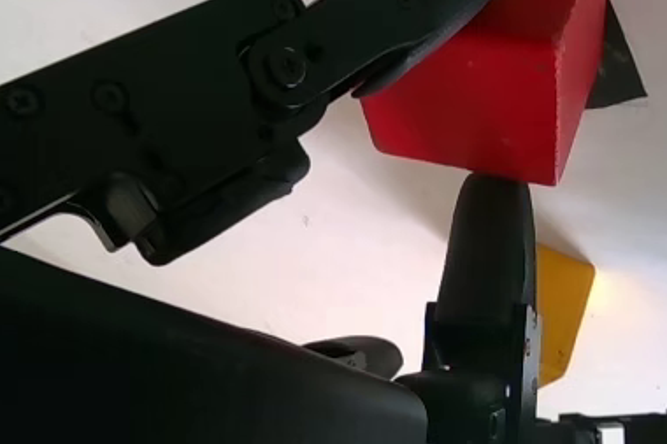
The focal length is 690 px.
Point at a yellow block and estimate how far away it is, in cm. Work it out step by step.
Pixel: (567, 276)
Edge pixels: (566, 257), (566, 369)
Size in the image = 369 - 257 = 112 px
True size ~ 4.6 cm
Distance = focal length * true size / size in the image = 690 * 4.6 / 112 = 28.3 cm
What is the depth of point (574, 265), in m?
0.288
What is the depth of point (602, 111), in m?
0.210
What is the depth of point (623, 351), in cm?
34.6
